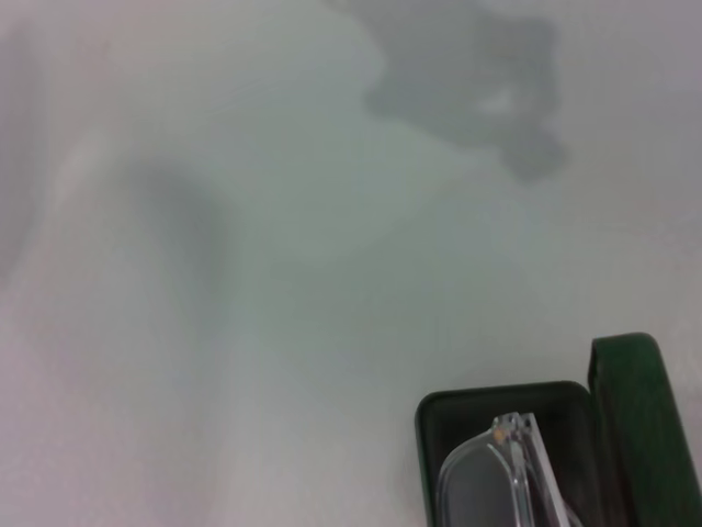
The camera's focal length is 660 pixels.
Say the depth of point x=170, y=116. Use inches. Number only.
12.7

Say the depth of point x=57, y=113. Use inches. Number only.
12.6

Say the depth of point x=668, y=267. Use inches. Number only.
11.9

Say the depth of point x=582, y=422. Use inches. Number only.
9.7

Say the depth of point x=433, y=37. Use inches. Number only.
13.6

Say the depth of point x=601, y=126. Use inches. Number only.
13.0

